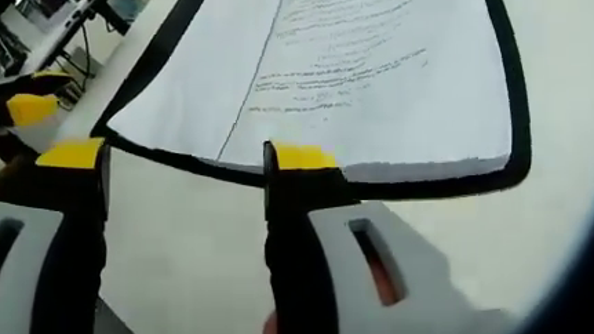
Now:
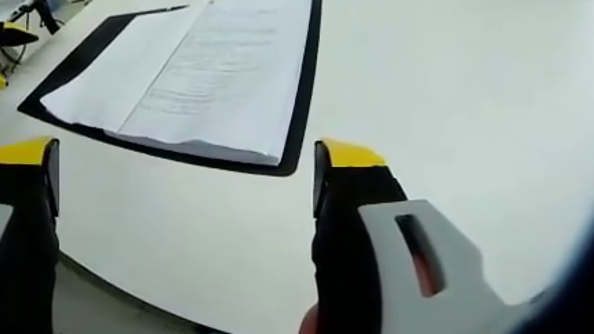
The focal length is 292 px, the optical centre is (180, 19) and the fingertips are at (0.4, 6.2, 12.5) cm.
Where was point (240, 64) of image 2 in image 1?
out of view
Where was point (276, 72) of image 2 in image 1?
out of view
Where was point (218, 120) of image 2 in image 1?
[393, 107]
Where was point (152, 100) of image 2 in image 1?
[263, 95]
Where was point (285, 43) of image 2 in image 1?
out of view
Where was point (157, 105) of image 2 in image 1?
[274, 102]
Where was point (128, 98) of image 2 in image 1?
[229, 99]
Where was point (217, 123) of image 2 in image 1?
[392, 113]
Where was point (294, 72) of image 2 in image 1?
out of view
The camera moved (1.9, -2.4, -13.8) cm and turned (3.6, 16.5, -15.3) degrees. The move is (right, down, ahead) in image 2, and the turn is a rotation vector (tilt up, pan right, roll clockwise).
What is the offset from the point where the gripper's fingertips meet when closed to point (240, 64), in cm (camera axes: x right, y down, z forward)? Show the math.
In image 1: out of view, so can't triangulate
Depth ~ 34.3 cm
Right of the camera ~ 7.3 cm
Down from the camera ~ 5.3 cm
Offset = (right, down, depth) - fingertips = (7.3, 5.3, 34.3) - (0.4, 6.2, 12.5) = (6.9, -0.9, 21.8) cm
Between the fingers? no
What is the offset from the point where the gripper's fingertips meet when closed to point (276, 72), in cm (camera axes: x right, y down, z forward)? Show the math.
In image 1: out of view, so can't triangulate
Depth ~ 30.4 cm
Right of the camera ~ 10.5 cm
Down from the camera ~ 5.8 cm
Offset = (right, down, depth) - fingertips = (10.5, 5.8, 30.4) - (0.4, 6.2, 12.5) = (10.1, -0.4, 17.9) cm
Between the fingers? no
